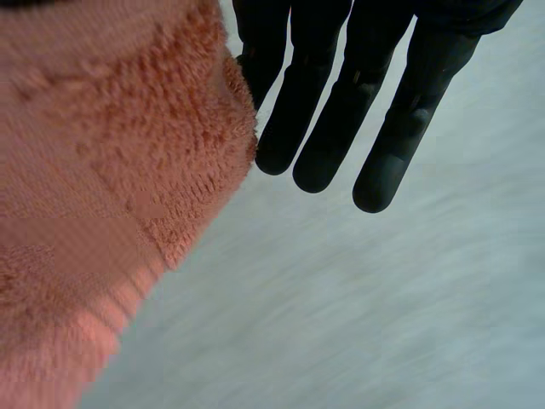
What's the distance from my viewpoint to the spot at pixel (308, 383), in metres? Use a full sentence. The spot at pixel (308, 383) is at a depth of 0.524m.
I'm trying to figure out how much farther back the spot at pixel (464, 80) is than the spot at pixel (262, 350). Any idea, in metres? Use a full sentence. Depth-wise, the spot at pixel (464, 80) exceeds the spot at pixel (262, 350) by 0.149m.
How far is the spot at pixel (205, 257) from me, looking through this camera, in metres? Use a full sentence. The spot at pixel (205, 257) lies at roughly 0.510m from the camera.
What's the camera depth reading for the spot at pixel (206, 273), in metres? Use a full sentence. The camera's distance to the spot at pixel (206, 273) comes out to 0.508m.
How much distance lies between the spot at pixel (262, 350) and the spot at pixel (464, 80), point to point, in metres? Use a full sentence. The estimated distance from the spot at pixel (464, 80) to the spot at pixel (262, 350) is 0.635m.
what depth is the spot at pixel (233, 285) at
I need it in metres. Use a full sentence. The spot at pixel (233, 285) has a depth from the camera of 0.515m.
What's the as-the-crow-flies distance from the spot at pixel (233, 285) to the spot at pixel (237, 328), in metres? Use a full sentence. The spot at pixel (233, 285) and the spot at pixel (237, 328) are 0.064m apart.
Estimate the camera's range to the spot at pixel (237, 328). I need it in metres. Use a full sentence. The camera is separated from the spot at pixel (237, 328) by 0.509m.
